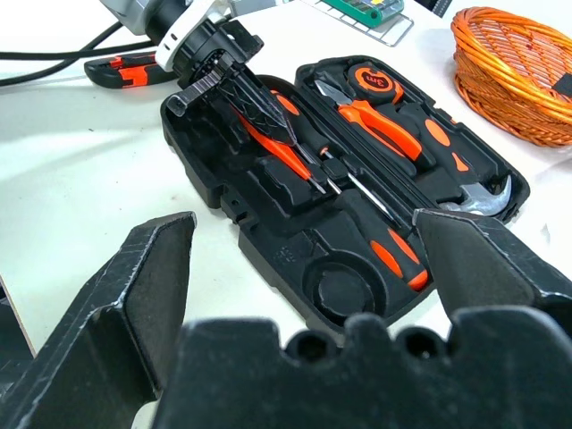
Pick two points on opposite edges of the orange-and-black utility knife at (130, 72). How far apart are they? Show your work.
Physical size: about 2.8 cm
Opposite edges: (128, 55), (132, 87)
Size in the image = sqrt((132 - 128)^2 + (87 - 55)^2) = 32 px
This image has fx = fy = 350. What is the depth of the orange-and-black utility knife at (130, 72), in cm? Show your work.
Depth = focal length * physical size / size in the image = 350 * 2.8 / 32 = 30.6 cm
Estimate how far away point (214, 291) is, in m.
0.225
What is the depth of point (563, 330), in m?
0.061
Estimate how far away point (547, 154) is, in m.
0.439
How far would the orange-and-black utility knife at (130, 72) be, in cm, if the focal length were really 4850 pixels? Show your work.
Depth = focal length * physical size / size in the image = 4850 * 2.8 / 32 = 424.4 cm
